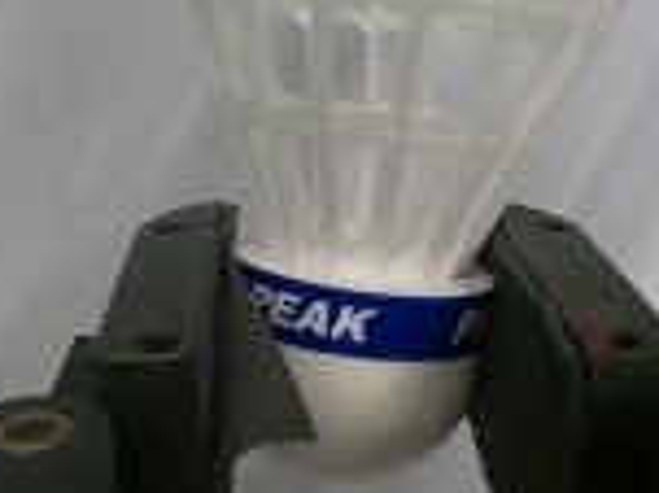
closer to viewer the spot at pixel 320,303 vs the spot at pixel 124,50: The spot at pixel 320,303.
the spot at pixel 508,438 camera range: 3.8 inches.
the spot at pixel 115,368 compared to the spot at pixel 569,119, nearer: The spot at pixel 115,368.
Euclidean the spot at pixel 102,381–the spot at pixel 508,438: 1.7 inches.
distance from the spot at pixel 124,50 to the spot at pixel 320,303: 2.3 inches.
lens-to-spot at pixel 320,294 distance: 3.8 inches.
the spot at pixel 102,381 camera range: 3.1 inches.
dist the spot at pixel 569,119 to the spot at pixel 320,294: 2.4 inches.
